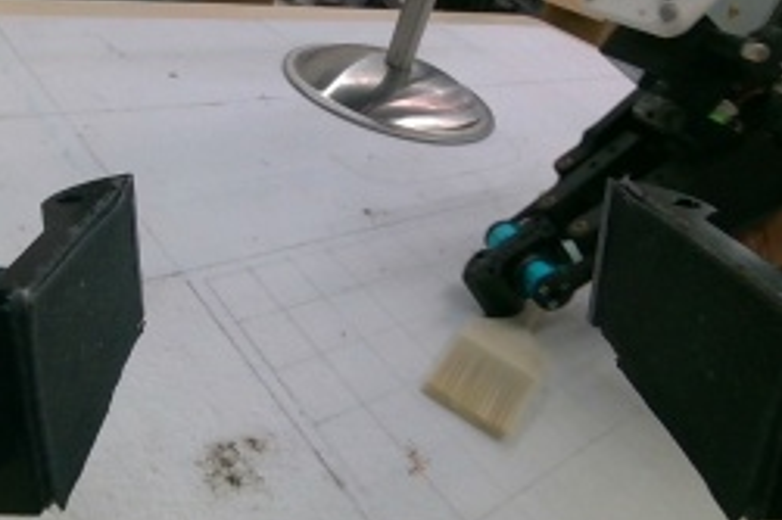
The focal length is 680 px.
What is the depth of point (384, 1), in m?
2.70
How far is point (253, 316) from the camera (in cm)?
24.3
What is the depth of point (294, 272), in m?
0.27
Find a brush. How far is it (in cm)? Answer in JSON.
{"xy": [484, 381], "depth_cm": 24.2}
